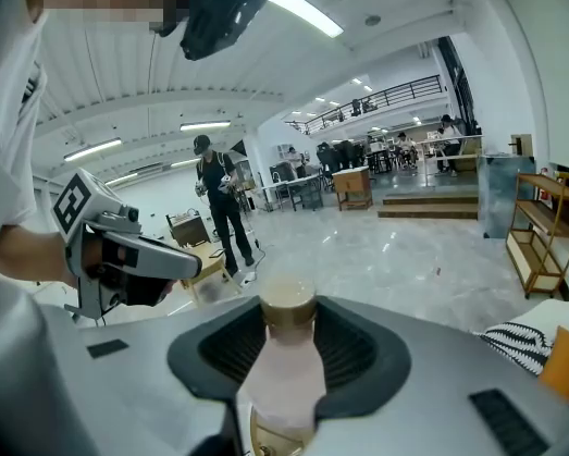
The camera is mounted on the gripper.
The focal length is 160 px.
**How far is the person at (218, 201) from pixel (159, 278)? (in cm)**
That's roughly 180 centimetres.

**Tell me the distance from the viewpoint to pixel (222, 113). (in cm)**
329 centimetres, roughly.

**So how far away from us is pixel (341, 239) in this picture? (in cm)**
204 centimetres from the camera.

